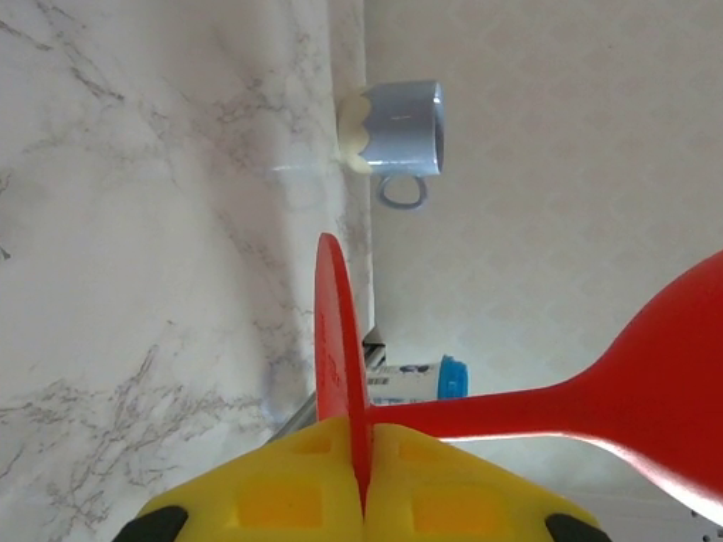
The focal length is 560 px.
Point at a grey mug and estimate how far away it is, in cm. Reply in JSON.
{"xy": [390, 124], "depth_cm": 51.2}
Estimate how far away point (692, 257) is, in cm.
64.3
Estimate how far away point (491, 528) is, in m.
0.067
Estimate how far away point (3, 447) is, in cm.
17.7
